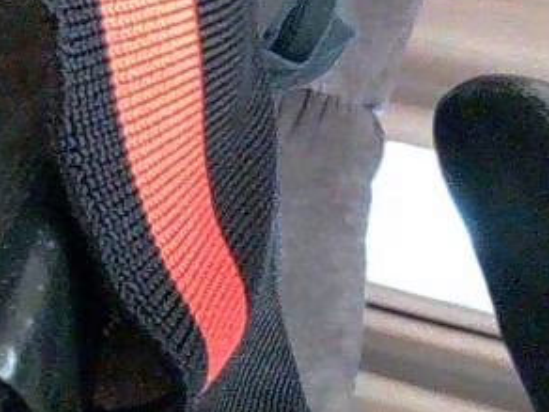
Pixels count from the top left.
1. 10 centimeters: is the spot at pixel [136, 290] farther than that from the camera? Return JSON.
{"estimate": false}
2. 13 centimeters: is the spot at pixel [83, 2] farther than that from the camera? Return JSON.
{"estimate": false}
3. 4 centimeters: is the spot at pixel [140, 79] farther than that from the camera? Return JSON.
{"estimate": true}
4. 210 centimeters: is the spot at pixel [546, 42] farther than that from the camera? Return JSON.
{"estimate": false}
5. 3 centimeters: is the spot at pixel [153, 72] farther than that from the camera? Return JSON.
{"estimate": true}
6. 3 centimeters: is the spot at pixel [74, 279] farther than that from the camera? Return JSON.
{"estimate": true}
